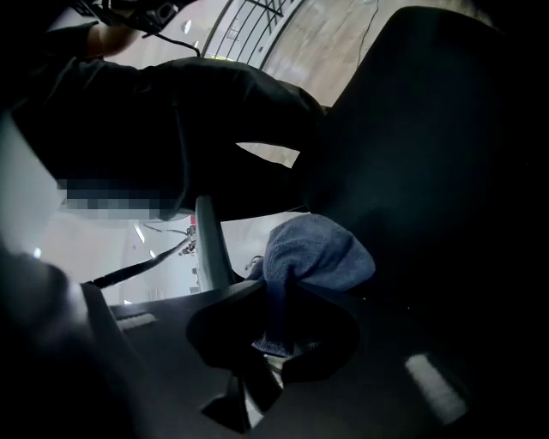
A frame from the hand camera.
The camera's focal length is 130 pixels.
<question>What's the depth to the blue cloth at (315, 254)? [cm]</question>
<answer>10.7 cm</answer>
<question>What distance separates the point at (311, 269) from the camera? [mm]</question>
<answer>103 mm</answer>
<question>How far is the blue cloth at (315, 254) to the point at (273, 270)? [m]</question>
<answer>0.038 m</answer>
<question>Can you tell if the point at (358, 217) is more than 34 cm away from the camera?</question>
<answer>Nope</answer>
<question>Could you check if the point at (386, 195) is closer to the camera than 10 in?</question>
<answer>Yep</answer>
